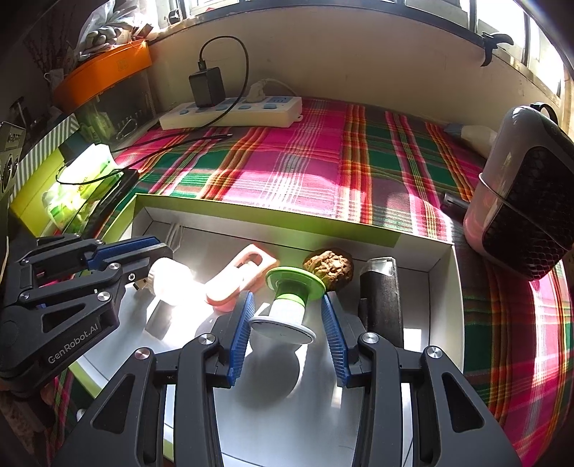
(1) Between point [310, 375] and point [425, 215], what's closest to the camera?
Solution: point [310, 375]
(2) Between point [429, 109] and point [443, 245], what's closest to the camera?
Solution: point [443, 245]
(3) Could you estimate how far point [346, 285] is from the camera? (Unit: inches) Digits only.
Solution: 5
(4) Quick one: depth of point [299, 382]? (Unit: inches) Digits only.
Solution: 4
(5) What's the camera's distance to point [277, 343]? (Unit: inches) Digits only.
Solution: 5
